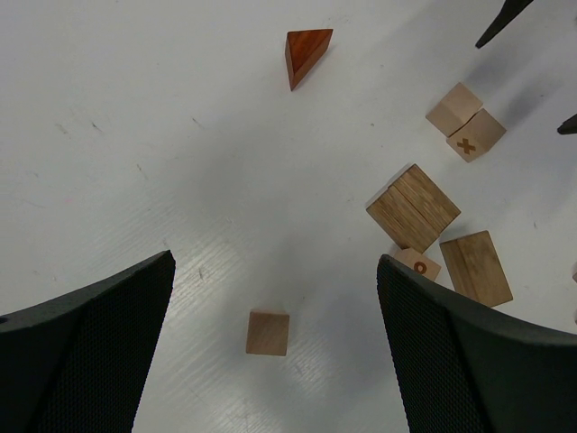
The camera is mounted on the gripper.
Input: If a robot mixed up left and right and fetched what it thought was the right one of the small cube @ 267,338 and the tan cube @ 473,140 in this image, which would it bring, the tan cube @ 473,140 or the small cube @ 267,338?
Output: the small cube
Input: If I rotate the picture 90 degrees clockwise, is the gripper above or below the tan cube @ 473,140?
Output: above
